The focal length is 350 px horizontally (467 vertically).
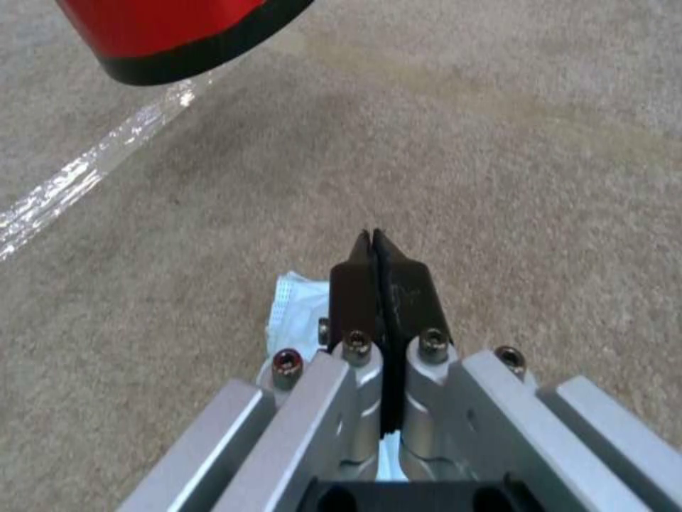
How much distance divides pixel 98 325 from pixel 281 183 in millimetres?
139

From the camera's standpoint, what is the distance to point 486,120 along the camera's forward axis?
30.2cm

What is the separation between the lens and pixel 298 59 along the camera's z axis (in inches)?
14.78

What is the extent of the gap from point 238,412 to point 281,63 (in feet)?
1.167

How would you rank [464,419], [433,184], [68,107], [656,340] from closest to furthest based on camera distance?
[464,419], [656,340], [433,184], [68,107]

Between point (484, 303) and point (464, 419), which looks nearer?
point (464, 419)

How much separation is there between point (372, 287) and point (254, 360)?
10.9 cm

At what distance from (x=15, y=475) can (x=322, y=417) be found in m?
0.189

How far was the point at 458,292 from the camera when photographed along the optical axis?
0.209 metres

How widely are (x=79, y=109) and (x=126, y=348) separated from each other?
0.814ft

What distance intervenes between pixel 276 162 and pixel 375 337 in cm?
21.5

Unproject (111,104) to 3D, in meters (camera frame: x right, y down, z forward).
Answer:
(-0.233, -0.113, 0.346)

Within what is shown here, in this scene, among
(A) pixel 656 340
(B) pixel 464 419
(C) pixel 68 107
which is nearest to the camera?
(B) pixel 464 419

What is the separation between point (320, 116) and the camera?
0.316 meters

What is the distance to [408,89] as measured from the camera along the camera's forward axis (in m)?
0.332

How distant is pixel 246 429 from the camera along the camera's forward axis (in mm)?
69

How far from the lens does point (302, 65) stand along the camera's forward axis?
0.368 m

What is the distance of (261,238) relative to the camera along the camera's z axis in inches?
9.47

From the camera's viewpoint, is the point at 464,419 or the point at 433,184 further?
the point at 433,184

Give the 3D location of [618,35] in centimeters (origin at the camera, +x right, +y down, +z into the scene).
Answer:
(29.4, -17.6, 37.3)

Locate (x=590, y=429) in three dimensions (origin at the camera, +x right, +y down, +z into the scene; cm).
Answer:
(4.5, 2.4, 6.4)

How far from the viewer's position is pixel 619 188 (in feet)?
0.819
